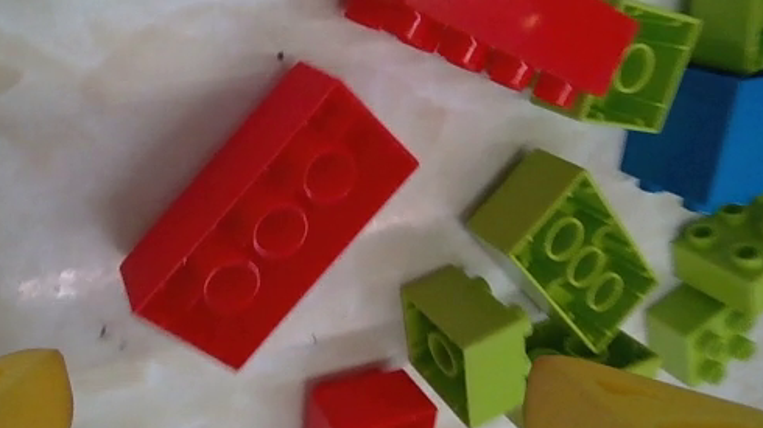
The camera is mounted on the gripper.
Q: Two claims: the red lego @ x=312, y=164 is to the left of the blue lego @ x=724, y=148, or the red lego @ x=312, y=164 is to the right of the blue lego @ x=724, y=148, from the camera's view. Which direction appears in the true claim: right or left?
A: left
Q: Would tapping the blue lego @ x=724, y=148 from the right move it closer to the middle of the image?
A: yes
